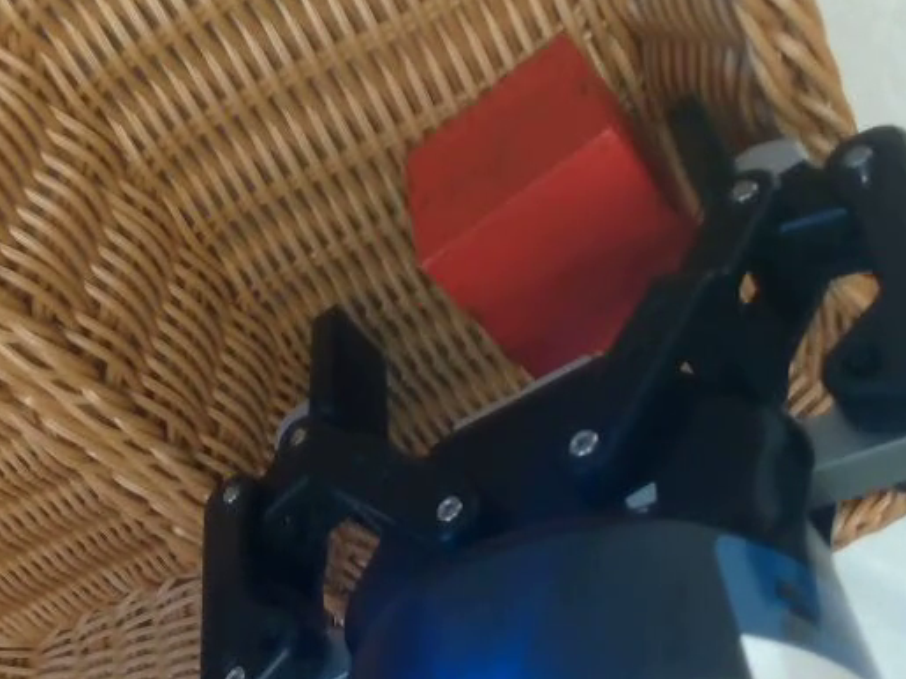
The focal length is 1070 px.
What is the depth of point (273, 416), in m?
0.319
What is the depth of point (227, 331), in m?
0.308
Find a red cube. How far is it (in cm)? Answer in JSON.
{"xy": [558, 278], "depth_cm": 23.9}
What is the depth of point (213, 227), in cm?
29.7
